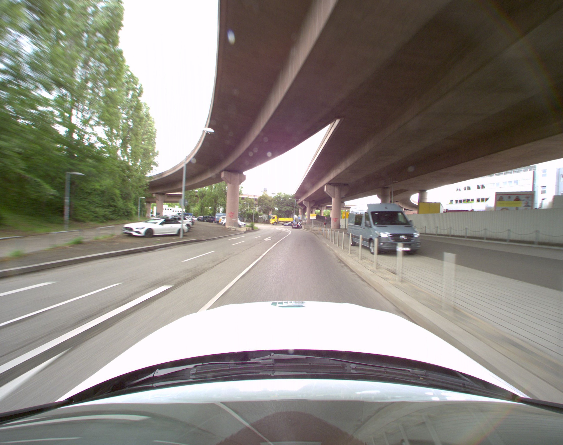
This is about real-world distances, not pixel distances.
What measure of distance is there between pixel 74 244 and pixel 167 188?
56.6m

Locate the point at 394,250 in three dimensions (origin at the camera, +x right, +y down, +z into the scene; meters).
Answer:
(4.80, 1.26, 9.28)

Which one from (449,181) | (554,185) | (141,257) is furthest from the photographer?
(554,185)

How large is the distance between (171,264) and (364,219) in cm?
932

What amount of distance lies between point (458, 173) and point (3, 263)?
45272 mm

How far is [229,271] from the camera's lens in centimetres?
647

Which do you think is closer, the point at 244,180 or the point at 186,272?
the point at 186,272

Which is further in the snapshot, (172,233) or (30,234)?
(172,233)

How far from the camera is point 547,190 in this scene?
5165cm

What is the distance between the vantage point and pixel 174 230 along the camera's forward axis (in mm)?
16905

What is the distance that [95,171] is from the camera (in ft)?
58.4

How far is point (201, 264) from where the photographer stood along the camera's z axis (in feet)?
24.2

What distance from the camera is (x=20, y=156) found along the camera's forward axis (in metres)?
9.93

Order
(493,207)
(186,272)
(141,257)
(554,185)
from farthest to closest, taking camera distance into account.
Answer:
(554,185)
(493,207)
(141,257)
(186,272)

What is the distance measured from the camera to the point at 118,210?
29.9 m

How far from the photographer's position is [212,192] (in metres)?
68.5

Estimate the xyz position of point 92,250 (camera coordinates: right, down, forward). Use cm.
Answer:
(-828, 124, 906)

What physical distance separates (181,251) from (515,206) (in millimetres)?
28169

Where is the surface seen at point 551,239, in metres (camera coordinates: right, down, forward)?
(19.55, 1.33, 15.47)

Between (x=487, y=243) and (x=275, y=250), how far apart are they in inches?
573

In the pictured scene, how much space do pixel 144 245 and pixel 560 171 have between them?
86.2 meters

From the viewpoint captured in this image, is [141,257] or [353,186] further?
[353,186]

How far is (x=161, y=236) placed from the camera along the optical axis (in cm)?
1630
